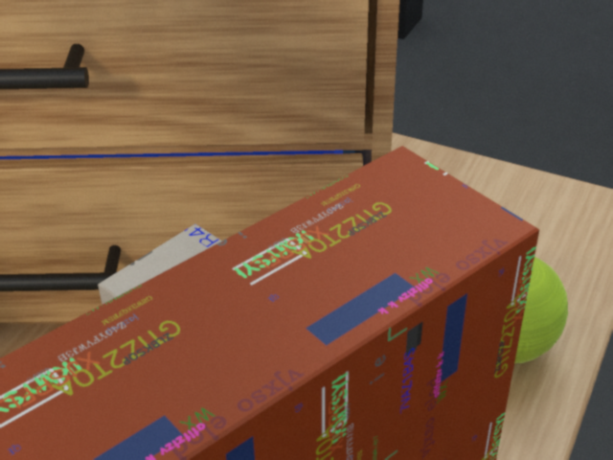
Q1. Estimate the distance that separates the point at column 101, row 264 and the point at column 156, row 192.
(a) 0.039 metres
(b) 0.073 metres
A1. (b)

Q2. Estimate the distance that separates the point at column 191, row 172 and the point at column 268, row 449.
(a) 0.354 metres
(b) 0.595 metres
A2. (a)

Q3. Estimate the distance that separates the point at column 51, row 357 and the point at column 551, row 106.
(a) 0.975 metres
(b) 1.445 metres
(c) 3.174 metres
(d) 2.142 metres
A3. (d)

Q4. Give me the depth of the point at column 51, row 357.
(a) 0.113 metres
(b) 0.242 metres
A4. (b)

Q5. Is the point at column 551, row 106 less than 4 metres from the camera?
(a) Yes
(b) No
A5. (a)

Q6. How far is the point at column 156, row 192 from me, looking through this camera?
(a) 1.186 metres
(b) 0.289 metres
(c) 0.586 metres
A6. (c)

